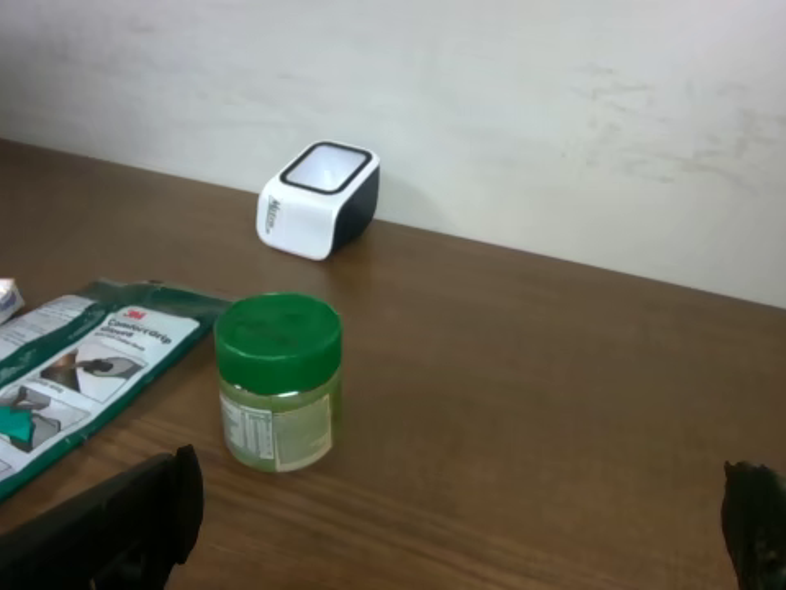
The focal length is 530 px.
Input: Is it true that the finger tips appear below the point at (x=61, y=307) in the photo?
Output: yes
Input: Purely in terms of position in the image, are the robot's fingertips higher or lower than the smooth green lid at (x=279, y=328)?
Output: lower
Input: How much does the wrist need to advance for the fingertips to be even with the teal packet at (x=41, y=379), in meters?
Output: 0.194 m
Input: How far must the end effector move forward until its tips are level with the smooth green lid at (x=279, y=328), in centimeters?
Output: 17.5 cm
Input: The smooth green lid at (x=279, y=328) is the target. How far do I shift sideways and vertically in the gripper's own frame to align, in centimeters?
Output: left 9.2 cm, down 6.2 cm
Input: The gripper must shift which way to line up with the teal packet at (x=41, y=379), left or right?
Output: left
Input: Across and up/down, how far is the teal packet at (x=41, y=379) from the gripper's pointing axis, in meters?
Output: left 0.248 m, down 0.108 m
